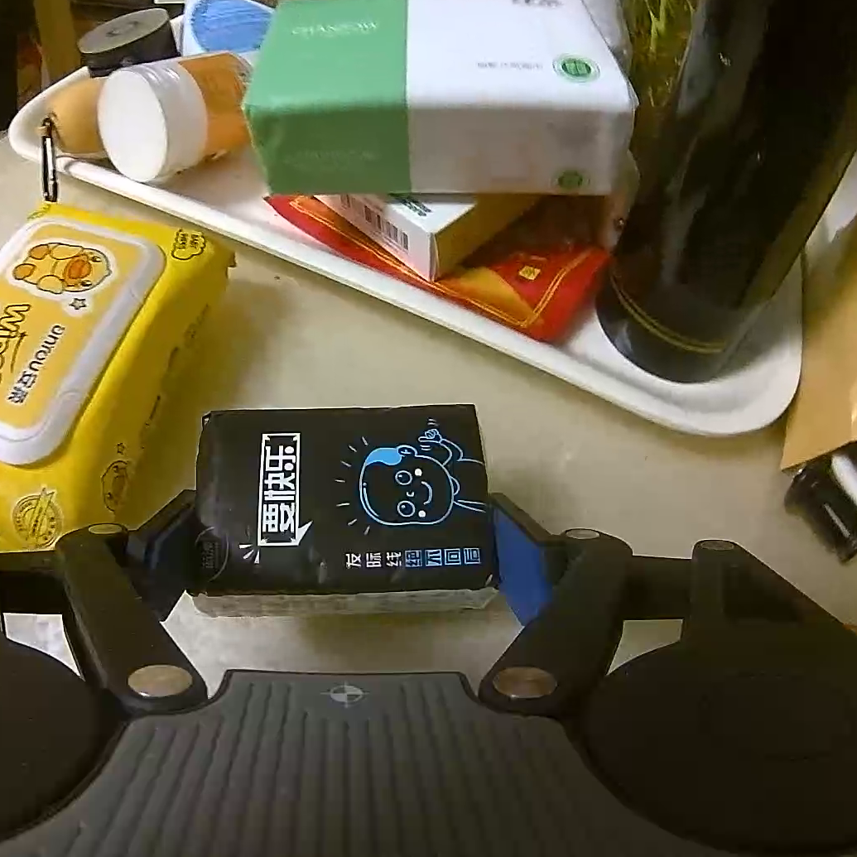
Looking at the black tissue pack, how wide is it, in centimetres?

6.1 centimeters

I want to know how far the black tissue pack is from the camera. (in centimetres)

12.5 centimeters

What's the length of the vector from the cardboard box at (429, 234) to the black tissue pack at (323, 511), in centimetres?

12.4 centimeters

